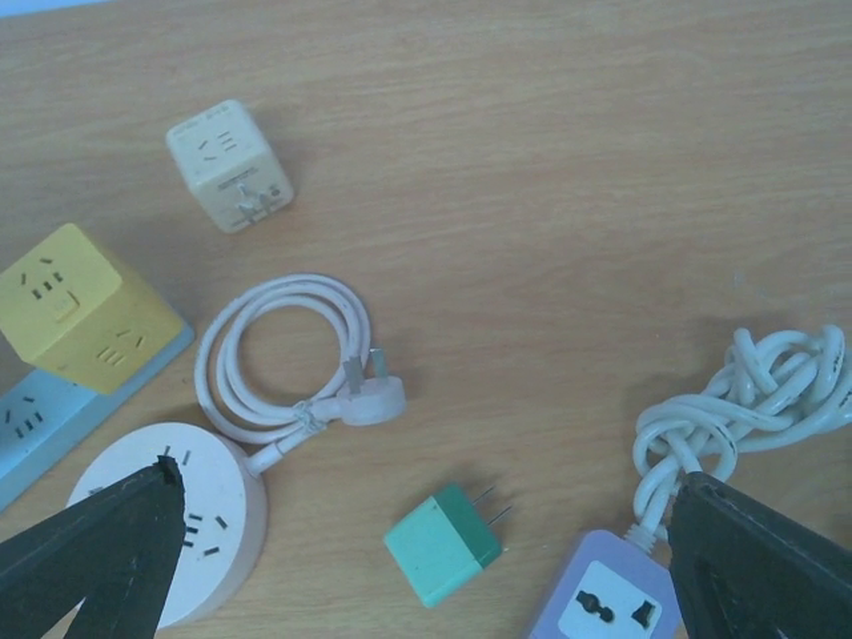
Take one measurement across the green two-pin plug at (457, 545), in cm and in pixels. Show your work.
True size ≈ 4.1 cm
Endpoints: (424, 500), (478, 573)
Size in the image = sqrt((478 - 424)^2 + (573 - 500)^2) = 91 px
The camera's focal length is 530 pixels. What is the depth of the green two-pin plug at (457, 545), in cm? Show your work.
Distance = focal length * true size / size in the image = 530 * 4.1 / 91 = 23.9 cm
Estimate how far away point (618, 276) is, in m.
0.32
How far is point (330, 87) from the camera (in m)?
0.42
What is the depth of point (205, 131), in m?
0.33
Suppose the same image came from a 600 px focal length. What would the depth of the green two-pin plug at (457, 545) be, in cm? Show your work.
Distance = focal length * true size / size in the image = 600 * 4.1 / 91 = 27.0 cm
